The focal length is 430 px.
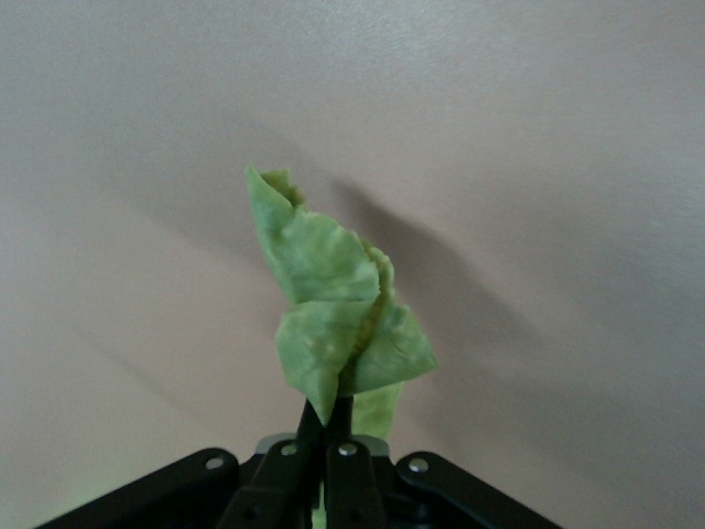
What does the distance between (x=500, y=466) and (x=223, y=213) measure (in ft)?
0.689

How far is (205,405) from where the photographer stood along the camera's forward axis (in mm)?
298

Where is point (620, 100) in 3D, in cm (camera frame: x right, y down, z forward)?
(10.2, -6.5, 16.4)

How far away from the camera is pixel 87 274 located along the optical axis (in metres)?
0.292

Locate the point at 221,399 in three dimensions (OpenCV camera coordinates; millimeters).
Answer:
(-92, 89, 291)

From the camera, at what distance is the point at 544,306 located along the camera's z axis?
0.200 meters

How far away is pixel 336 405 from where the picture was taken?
0.149m

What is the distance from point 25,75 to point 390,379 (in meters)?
0.276

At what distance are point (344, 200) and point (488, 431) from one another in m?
0.147

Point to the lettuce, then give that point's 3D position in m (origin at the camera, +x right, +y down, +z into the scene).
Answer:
[336, 315], at (-0.007, 0.016, 0.145)

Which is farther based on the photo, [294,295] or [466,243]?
[466,243]

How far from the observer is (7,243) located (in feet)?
1.011

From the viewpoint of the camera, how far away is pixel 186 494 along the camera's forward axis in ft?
0.323

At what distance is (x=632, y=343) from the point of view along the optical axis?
0.192m

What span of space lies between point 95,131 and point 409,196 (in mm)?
190

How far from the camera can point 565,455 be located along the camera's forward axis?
0.222 metres

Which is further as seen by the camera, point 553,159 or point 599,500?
point 599,500

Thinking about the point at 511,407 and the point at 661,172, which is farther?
the point at 511,407
